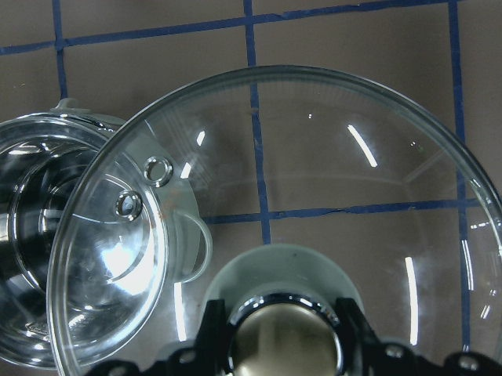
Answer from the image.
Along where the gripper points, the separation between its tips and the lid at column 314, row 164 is 28.7 centimeters.
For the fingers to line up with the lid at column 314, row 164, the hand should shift 6.2 centimeters right.
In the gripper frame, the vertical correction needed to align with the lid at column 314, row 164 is 5.5 centimeters up.
